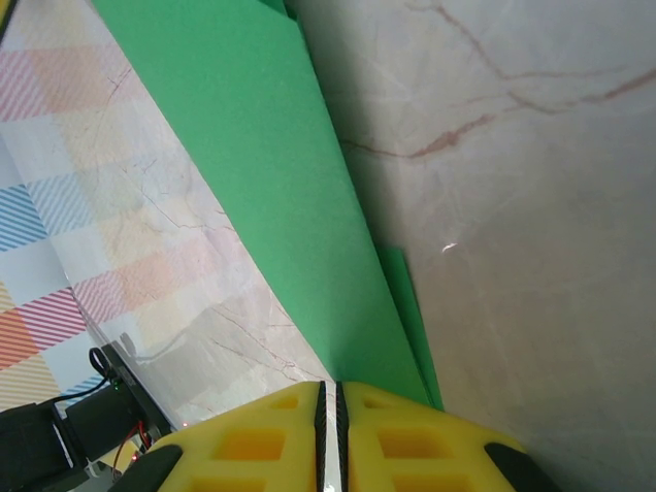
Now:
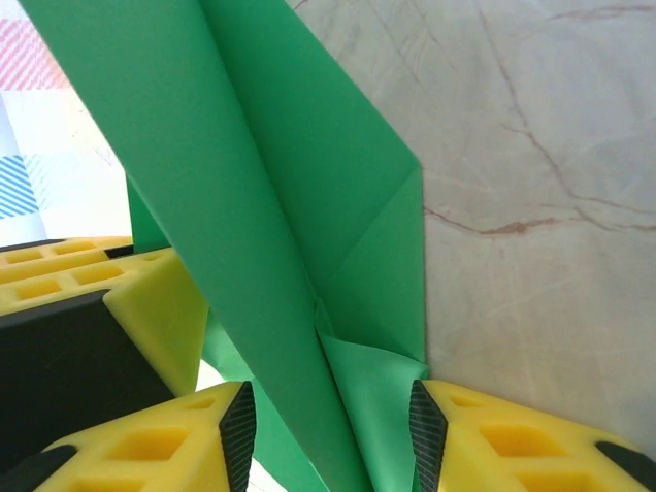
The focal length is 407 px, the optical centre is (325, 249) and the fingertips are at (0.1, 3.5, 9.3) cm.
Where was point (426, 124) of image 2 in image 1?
[330, 32]
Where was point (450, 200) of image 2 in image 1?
[372, 124]
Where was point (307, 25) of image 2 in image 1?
out of view
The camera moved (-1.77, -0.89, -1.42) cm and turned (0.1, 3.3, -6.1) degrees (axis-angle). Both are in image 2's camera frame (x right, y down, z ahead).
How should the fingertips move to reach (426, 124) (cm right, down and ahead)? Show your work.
Same point in image 1: (330, 32)
Lens distortion: small
Without the rotation = (330, 32) rotated by (-0.1, -3.3, 6.1) degrees = (330, 34)
Shift in x = 330 − 426 = -96 px
Pixels from centre = 330 − 325 = 5 px
Depth = (focal length × move right − pixels from centre × move ahead) / shift = (407 × (-1.77) − 5 × (-1.42)) / (-96) = (-720.39 − (-7.1)) / (-96) = -713.29 / (-96) = 7.4 cm
Right of the camera = (x − centre x) × depth / focal length = (426 − 325) × 7.4 / 407 = 1.8 cm
Down from the camera = (y − centre y) × depth / focal length = (124 − 249) × 7.4 / 407 = -2.3 cm
Offset = (right, down, depth) − fingertips = (1.8, -2.3, 7.4) − (0.1, 3.5, 9.3) = (1.7, -5.8, -1.9) cm
Is that point where the fingertips would close? no
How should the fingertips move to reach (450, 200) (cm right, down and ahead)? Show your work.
Same point in image 1: (372, 124)
Lens distortion: small
Without the rotation = (372, 124) rotated by (-0.1, -3.3, 6.1) degrees = (361, 130)
Shift in x = 361 − 450 = -89 px
Pixels from centre = 361 − 325 = 36 px
Depth = (focal length × move right − pixels from centre × move ahead) / shift = (407 × (-1.77) − 36 × (-1.42)) / (-89) = (-720.39 − (-51.12)) / (-89) = -669.27 / (-89) = 7.5 cm
Right of the camera = (x − centre x) × depth / focal length = (450 − 325) × 7.5 / 407 = 2.3 cm
Down from the camera = (y − centre y) × depth / focal length = (200 − 249) × 7.5 / 407 = -0.9 cm
Offset = (right, down, depth) − fingertips = (2.3, -0.9, 7.5) − (0.1, 3.5, 9.3) = (2.2, -4.4, -1.8) cm
Is that point where the fingertips would close? no
